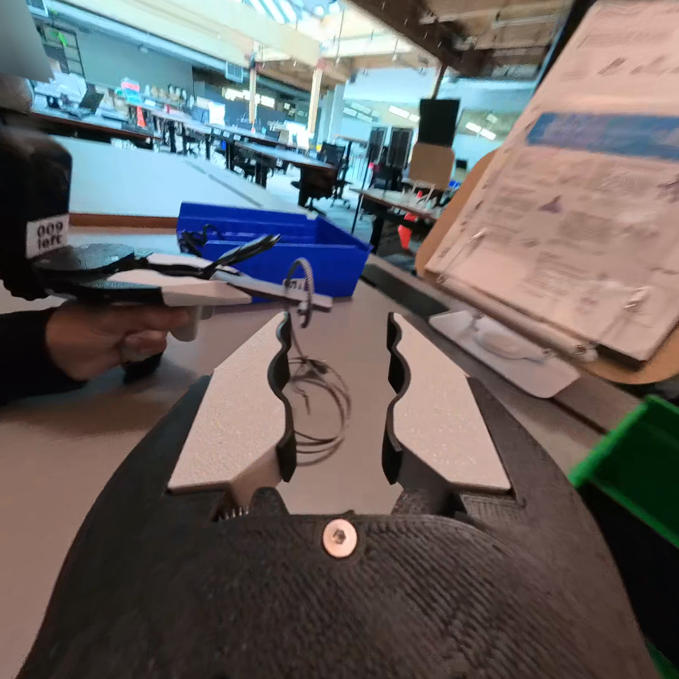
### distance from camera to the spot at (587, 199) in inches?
14.3 inches

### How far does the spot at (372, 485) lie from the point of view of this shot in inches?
9.9 inches

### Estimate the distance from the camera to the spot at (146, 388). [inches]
11.2 inches

